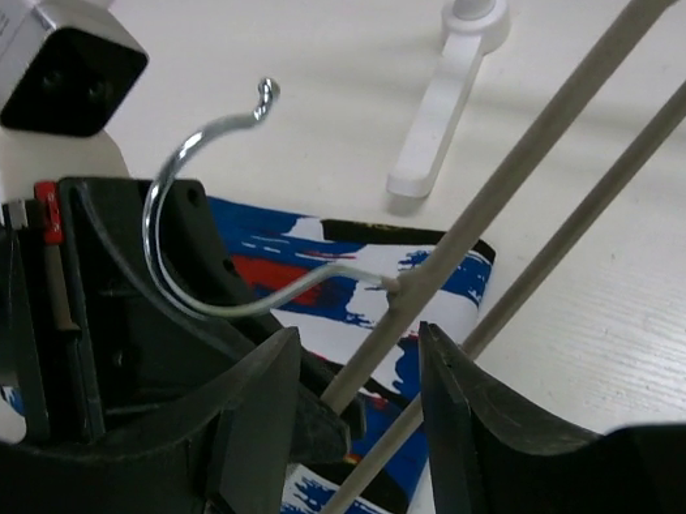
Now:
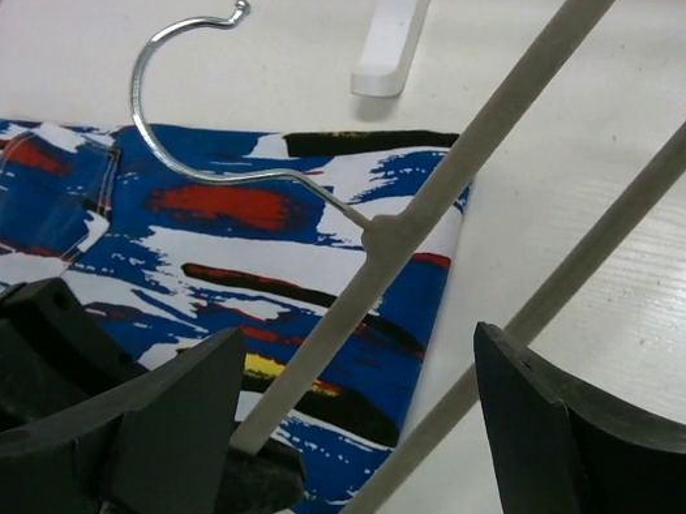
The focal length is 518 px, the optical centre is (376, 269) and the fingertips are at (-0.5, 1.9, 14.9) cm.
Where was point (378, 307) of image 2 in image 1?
[397, 384]
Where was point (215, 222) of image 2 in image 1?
[252, 291]
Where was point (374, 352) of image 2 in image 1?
[391, 426]
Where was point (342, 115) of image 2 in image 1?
[376, 210]
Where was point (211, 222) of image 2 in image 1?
[248, 291]
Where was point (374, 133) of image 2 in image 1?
[405, 229]
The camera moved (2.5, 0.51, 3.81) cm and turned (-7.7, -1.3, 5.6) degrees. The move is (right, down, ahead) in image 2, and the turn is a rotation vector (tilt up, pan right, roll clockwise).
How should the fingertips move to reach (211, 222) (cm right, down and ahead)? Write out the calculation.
In image 1: (248, 291)
Lens distortion: small
Corrected for the turn = (248, 291) rotated by (7.7, 1.3, -5.6) degrees = (260, 233)
Disparity in x = 260 - 211 = 49 px
Pixels from centre = 260 - 376 = -116 px
Depth = (focal length * move right - pixels from centre * move ahead) / disparity = (518 * 2.5 - (-116) * 3.81) / 49 = (1295 - (-441.96)) / 49 = 1736.96 / 49 = 35.4 cm
Right of the camera = (x - centre x) * depth / focal length = (211 - 376) * 35.4 / 518 = -11.3 cm
Down from the camera = (y - centre y) * depth / focal length = (222 - 269) * 35.4 / 518 = -3.2 cm
Offset = (right, down, depth) - fingertips = (-11.3, -3.2, 35.4) - (-0.5, 1.9, 14.9) = (-10.8, -5.1, 20.5) cm
Between the fingers? no
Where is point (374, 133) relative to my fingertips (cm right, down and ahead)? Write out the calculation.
In image 1: (405, 229)
Lens distortion: small
Corrected for the turn = (405, 229) rotated by (7.7, 1.3, -5.6) degrees = (410, 154)
Disparity in x = 410 - 374 = 36 px
Pixels from centre = 410 - 376 = 34 px
Depth = (focal length * move right - pixels from centre * move ahead) / disparity = (518 * 2.5 - 34 * 3.81) / 36 = (1295 - 129.54) / 36 = 1165.46 / 36 = 32.4 cm
Right of the camera = (x - centre x) * depth / focal length = (374 - 376) * 32.4 / 518 = -0.1 cm
Down from the camera = (y - centre y) * depth / focal length = (133 - 269) * 32.4 / 518 = -8.5 cm
Offset = (right, down, depth) - fingertips = (-0.1, -8.5, 32.4) - (-0.5, 1.9, 14.9) = (0.4, -10.4, 17.5) cm
Between the fingers? no
